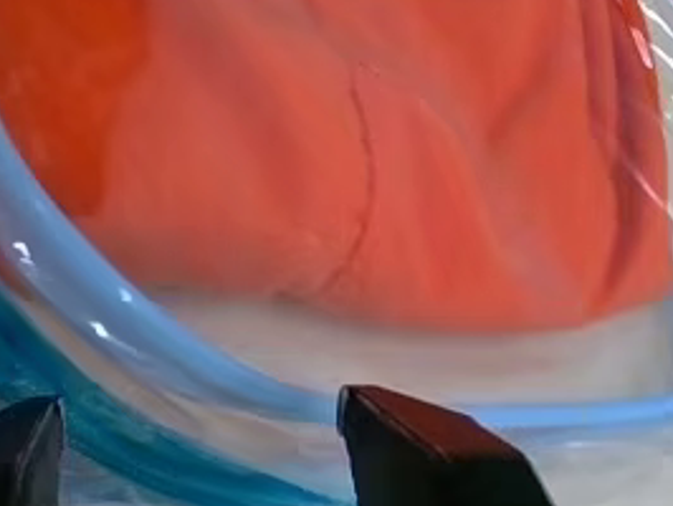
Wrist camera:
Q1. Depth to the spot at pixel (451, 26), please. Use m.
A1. That's 0.192 metres.

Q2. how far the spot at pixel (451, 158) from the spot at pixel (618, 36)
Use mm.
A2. It comes to 73 millimetres.

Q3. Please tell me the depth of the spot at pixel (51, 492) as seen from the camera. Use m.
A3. I'd say 0.085 metres.

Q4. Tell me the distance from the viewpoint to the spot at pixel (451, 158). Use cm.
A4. The spot at pixel (451, 158) sits about 17.3 centimetres away.

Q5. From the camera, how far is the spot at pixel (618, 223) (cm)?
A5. Approximately 20.9 centimetres.

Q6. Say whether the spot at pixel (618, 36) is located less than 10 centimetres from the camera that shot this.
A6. No.

